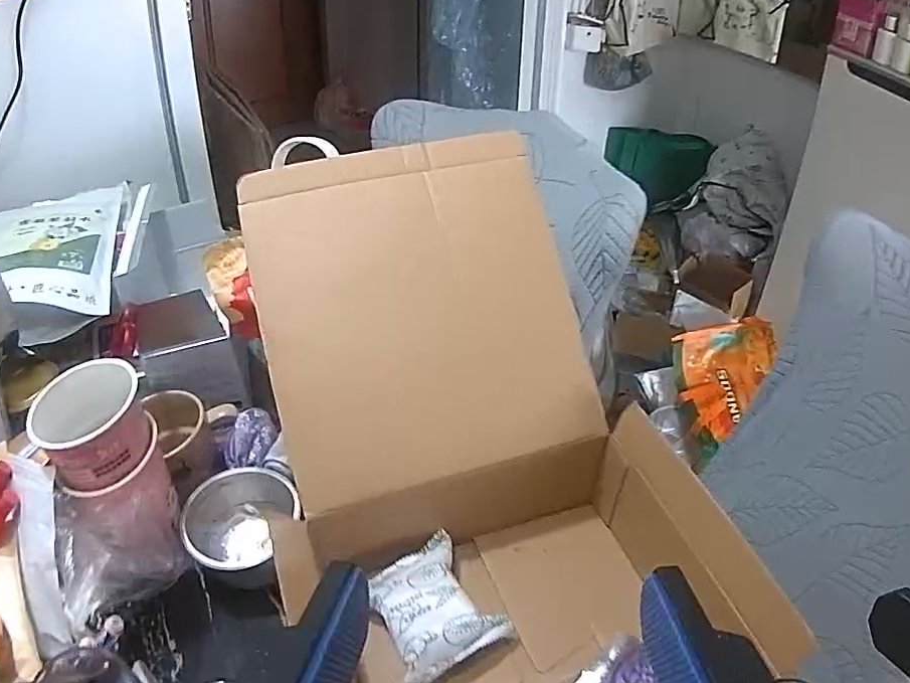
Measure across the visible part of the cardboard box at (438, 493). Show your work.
Real size ≈ 26.4 cm
Edge pixels: (273, 540), (658, 433)
Size in the image = √((658 - 273)² + (540 - 433)²) = 400 px
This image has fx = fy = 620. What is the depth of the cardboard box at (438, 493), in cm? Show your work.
Distance from the camera = focal length × real size / size in the image = 620 × 26.4 / 400 = 40.9 cm
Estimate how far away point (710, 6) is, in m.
1.806
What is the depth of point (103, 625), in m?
0.323
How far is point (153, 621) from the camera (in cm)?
41.2
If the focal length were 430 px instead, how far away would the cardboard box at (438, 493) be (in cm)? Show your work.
Distance from the camera = focal length × real size / size in the image = 430 × 26.4 / 400 = 28.4 cm
